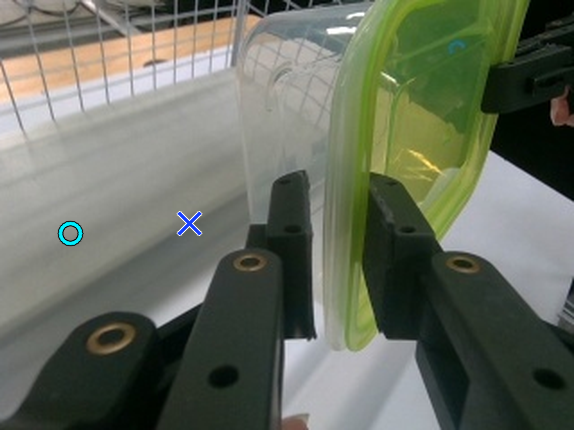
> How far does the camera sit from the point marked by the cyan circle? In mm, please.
279 millimetres
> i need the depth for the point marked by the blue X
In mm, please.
317 millimetres
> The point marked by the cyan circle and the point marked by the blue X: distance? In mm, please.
82 millimetres
